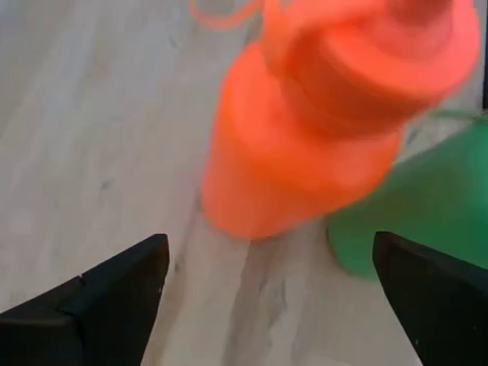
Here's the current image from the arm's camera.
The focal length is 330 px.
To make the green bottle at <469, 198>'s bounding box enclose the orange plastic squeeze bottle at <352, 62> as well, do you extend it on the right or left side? Left
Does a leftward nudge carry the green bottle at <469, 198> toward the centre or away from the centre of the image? Toward the centre
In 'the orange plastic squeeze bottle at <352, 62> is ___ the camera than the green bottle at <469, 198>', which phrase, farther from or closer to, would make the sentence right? Closer to
